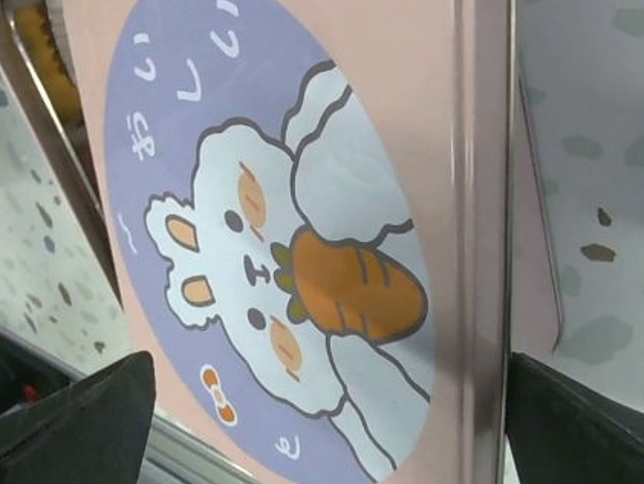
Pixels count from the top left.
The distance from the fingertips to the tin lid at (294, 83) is 68mm.
